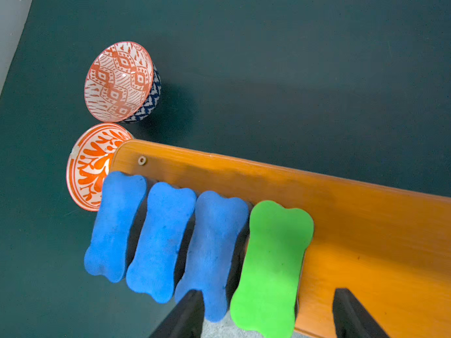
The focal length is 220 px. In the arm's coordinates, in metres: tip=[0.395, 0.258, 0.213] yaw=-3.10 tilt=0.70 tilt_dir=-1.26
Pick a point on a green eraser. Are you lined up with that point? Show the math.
Green eraser: at (271, 270)
Where the gripper would land if it went straight down: (280, 287)
Error right in the picture ≈ -0.006 m
Error up in the picture ≈ 0.008 m
Picture right, in the arm's axes = (cos(yaw), sin(yaw)) = (cos(-3.10), sin(-3.10)) = (-0.999, -0.042)
Picture up, in the arm's axes = (-sin(yaw), cos(yaw)) = (0.042, -0.999)
Move = error right × picture right + error up × picture up = -0.006 × (-0.999, -0.042) + 0.008 × (0.042, -0.999) = (0.006, -0.008) m
Goal = tip + move = (0.395, 0.258) + (0.006, -0.008) = (0.401, 0.250) m
Length of the move = √(0.006² + (-0.008)²) = 0.010 m
Lined up (within 0.02 m)? 0.010 < 0.02, so yes
